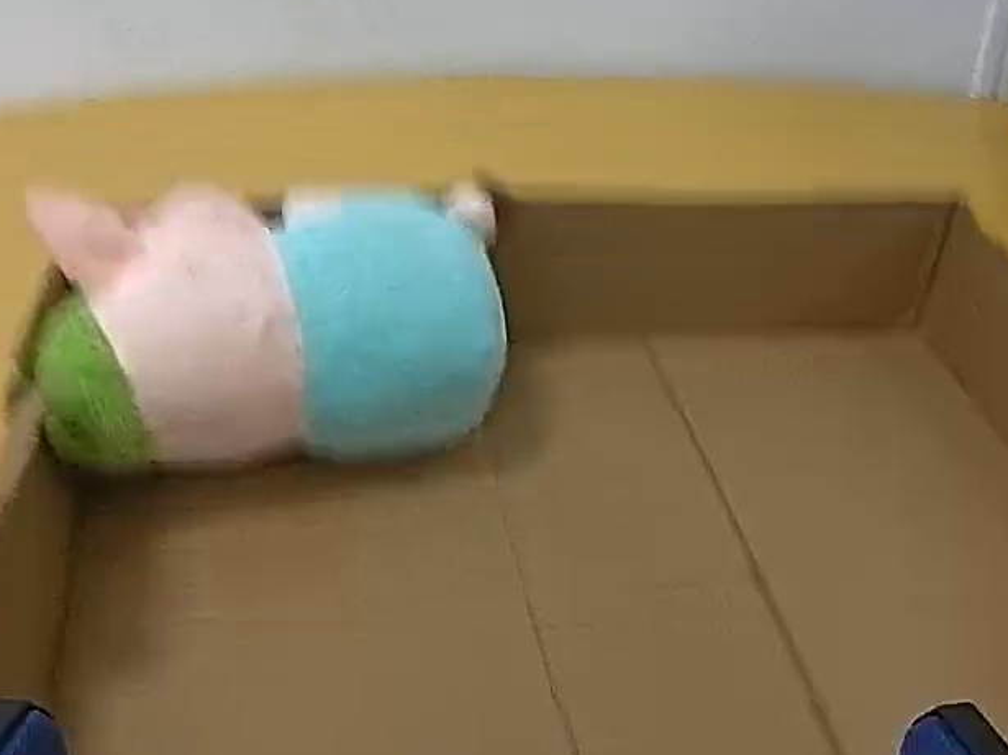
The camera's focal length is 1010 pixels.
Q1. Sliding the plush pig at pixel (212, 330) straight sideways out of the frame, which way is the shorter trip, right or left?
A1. left

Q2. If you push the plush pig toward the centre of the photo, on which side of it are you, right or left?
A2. left

